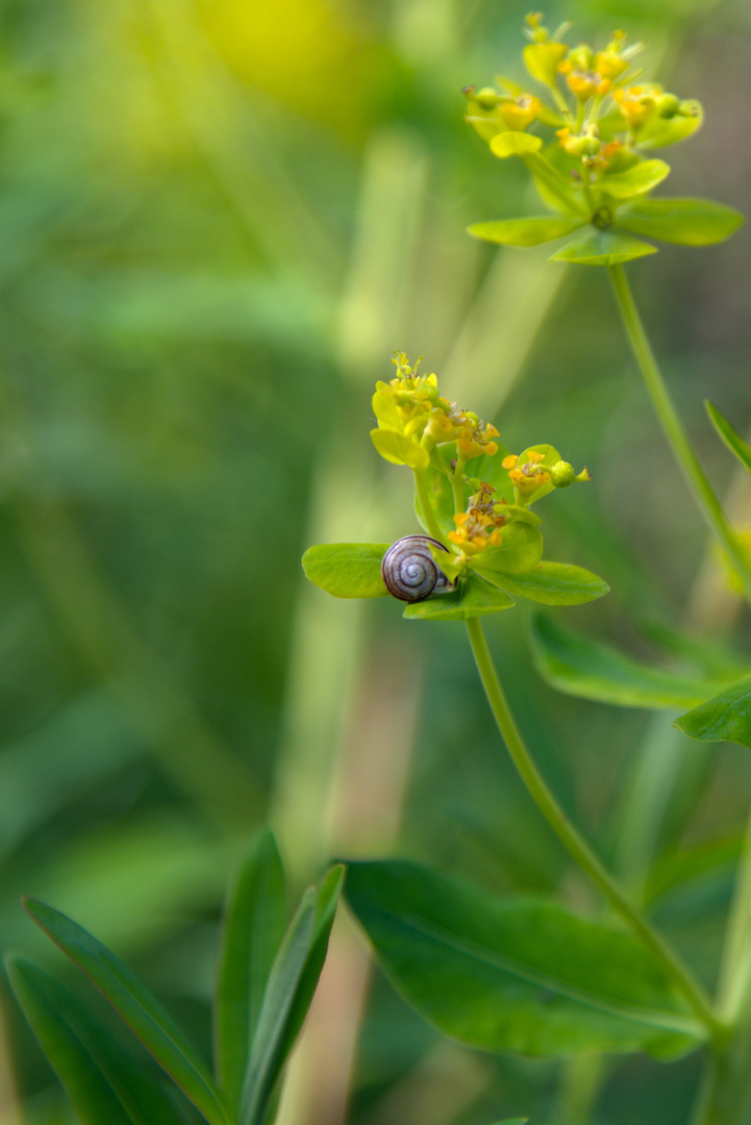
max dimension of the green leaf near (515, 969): 6.1 cm
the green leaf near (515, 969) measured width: 2.5 cm
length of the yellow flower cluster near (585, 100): 3.6 cm
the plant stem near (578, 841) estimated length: 6.9 cm
